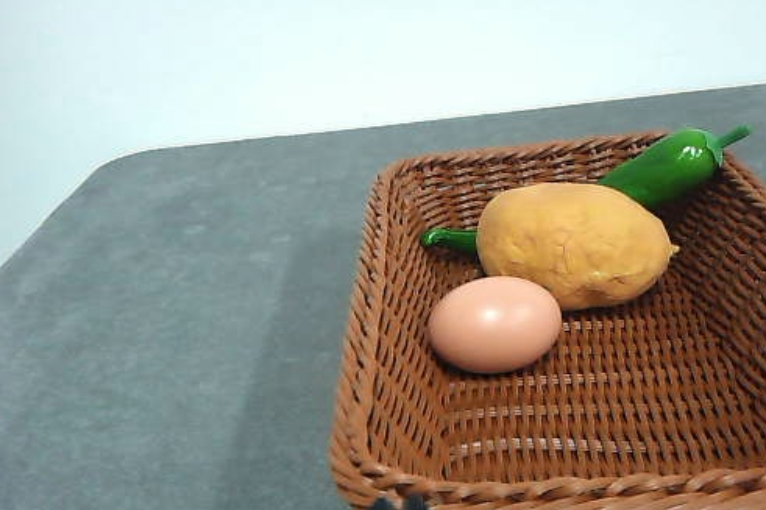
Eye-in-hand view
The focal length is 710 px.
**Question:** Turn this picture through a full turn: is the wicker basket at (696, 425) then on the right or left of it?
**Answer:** right

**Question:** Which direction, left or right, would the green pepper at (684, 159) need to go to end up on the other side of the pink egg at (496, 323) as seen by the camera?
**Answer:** left

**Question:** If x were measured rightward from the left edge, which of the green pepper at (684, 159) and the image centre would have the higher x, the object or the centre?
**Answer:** the object

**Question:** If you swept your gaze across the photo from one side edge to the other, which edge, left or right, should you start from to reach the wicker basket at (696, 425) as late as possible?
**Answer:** left

